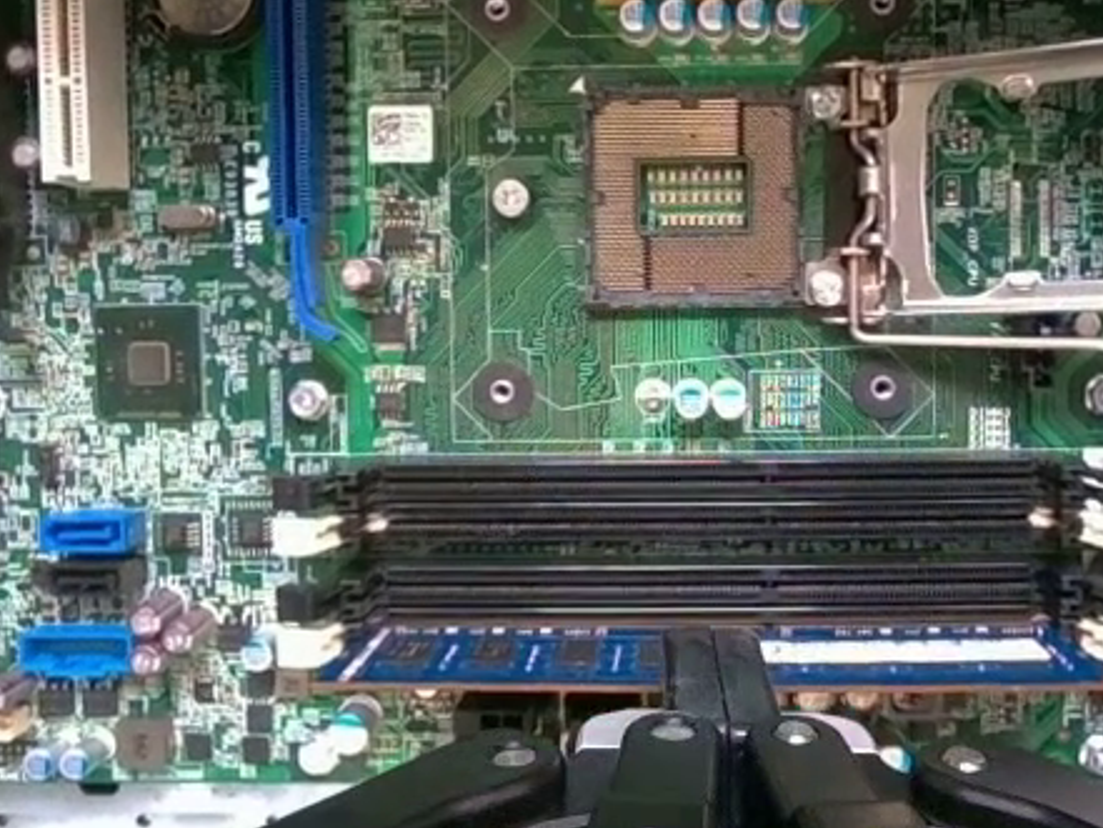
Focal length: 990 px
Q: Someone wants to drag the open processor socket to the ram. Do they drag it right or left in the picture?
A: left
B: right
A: A
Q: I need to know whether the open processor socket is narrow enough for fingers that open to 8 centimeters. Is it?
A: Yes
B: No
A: A
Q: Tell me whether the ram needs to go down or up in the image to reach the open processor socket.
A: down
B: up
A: B
